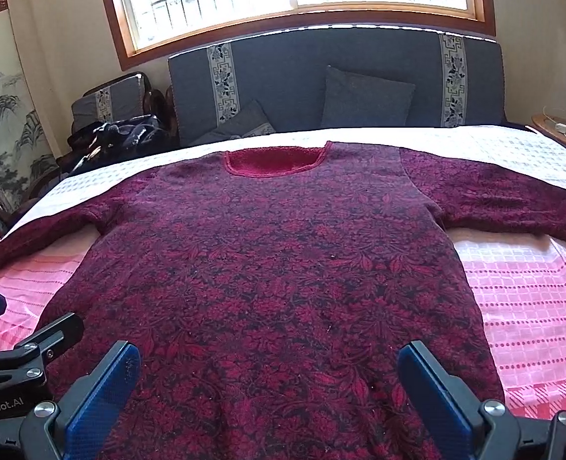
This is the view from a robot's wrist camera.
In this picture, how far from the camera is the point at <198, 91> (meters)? roughly 1.313 m
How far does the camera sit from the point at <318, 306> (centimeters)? roughly 22.5 cm
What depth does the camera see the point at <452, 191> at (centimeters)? roughly 33.7 cm
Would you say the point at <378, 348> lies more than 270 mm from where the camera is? no
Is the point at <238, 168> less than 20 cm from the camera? no
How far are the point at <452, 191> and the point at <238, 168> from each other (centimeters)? roughly 31.7 cm
